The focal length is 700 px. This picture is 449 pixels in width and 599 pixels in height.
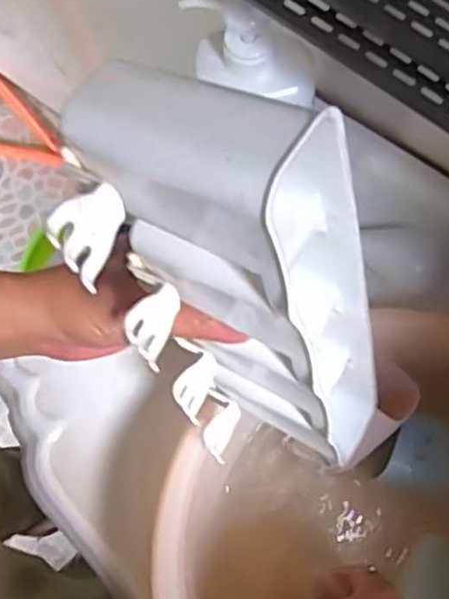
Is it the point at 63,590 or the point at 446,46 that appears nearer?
the point at 446,46

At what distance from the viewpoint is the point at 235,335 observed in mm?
381

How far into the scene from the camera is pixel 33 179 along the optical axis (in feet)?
5.005

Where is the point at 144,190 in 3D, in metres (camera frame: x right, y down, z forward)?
(-0.031, -0.044, 0.282)

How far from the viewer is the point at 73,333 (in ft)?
1.289

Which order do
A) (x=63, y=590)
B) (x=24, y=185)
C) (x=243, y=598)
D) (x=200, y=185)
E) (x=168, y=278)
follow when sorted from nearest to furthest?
(x=200, y=185)
(x=168, y=278)
(x=243, y=598)
(x=63, y=590)
(x=24, y=185)

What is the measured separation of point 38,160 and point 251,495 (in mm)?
1115

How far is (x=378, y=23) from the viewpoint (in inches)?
13.72

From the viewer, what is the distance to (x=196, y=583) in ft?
1.815

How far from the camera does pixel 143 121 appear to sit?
270 millimetres

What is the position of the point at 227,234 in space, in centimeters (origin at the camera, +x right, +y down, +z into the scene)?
(0.2, -2.6, 27.1)

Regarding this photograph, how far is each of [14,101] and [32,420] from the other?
3.826 feet

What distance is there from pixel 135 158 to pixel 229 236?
0.046m

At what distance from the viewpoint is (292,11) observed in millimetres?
354

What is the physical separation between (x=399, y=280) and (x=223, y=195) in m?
0.373

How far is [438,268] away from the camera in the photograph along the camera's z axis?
59.6cm

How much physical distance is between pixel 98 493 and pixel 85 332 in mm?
249

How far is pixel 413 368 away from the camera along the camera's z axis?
56.9 cm

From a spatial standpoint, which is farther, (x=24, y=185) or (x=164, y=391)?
(x=24, y=185)

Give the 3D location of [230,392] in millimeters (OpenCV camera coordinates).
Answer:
(6, 62, 484)

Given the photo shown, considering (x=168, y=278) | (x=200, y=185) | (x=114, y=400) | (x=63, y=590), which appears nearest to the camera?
(x=200, y=185)

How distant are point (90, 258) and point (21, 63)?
1.346 metres

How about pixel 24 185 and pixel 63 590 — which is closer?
pixel 63 590
